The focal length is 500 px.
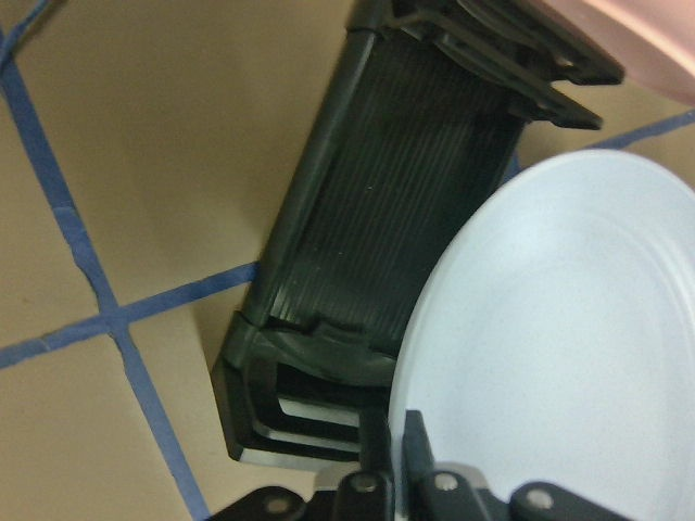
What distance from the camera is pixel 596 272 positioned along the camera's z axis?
0.209 meters

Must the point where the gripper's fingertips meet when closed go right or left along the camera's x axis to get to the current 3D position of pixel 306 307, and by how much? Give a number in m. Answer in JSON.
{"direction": "left", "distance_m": 0.035}

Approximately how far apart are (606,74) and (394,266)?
0.133 m

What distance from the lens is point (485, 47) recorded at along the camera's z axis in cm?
21.5

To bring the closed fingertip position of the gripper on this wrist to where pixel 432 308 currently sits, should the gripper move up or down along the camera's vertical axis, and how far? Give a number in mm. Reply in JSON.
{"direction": "up", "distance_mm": 43}

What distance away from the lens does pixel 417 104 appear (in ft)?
0.827

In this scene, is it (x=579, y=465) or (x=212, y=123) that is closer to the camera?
(x=579, y=465)

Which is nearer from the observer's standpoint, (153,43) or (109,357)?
(153,43)

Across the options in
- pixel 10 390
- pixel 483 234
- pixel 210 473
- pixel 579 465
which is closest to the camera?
pixel 483 234

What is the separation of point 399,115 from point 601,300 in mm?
126

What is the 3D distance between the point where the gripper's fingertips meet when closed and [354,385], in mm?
113

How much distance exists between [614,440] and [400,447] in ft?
0.436

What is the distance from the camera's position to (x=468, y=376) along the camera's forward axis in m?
0.190

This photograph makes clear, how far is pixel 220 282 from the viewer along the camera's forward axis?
0.259m

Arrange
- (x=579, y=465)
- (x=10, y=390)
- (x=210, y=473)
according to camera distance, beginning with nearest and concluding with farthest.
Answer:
(x=579, y=465)
(x=10, y=390)
(x=210, y=473)

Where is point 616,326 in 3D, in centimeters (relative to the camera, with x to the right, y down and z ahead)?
(11.5, 2.8, 21.8)

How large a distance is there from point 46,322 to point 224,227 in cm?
9.3

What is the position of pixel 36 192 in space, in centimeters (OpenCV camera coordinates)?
(-13.8, -3.1, 22.0)

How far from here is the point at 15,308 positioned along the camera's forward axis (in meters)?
0.229

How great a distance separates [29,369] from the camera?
0.778ft

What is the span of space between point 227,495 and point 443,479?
0.221 metres

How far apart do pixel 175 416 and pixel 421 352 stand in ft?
0.551

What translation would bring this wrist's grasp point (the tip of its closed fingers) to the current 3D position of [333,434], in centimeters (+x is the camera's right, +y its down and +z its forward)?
(-2.0, 2.5, 8.1)

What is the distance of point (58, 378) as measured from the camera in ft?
0.797

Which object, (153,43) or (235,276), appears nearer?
(153,43)

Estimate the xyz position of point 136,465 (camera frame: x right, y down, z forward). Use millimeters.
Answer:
(-114, 108, 269)

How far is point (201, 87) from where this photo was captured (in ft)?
0.769
